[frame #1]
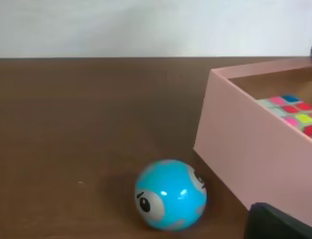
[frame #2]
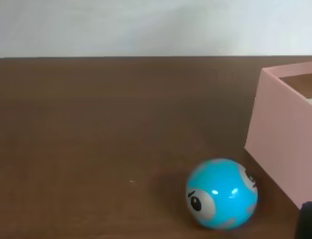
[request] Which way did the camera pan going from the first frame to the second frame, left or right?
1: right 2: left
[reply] 2
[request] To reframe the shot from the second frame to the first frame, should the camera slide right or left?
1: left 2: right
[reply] 2
